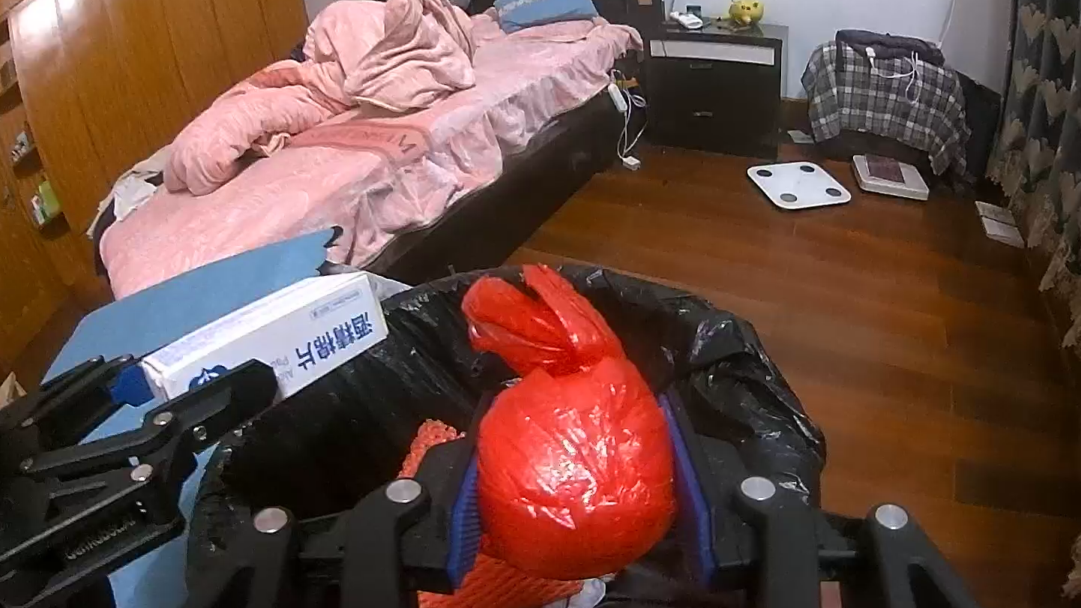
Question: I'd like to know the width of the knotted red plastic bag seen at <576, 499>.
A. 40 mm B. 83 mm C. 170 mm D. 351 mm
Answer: A. 40 mm

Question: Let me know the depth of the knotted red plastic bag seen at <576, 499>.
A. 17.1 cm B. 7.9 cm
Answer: B. 7.9 cm

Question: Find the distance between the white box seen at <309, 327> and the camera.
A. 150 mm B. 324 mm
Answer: A. 150 mm

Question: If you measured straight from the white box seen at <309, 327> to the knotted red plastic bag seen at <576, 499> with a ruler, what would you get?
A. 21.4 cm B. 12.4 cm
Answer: B. 12.4 cm

